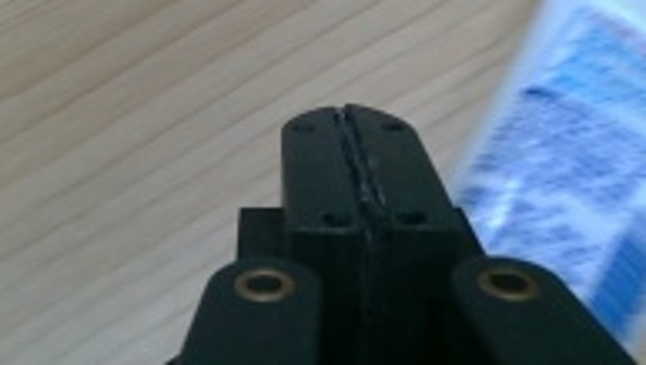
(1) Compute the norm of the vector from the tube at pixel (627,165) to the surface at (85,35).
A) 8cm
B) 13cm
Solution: B
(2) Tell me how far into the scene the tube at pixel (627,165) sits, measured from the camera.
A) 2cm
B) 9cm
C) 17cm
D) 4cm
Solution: C
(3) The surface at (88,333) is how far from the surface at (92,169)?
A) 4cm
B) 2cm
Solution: A
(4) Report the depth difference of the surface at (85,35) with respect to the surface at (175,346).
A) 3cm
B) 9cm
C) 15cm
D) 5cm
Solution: A
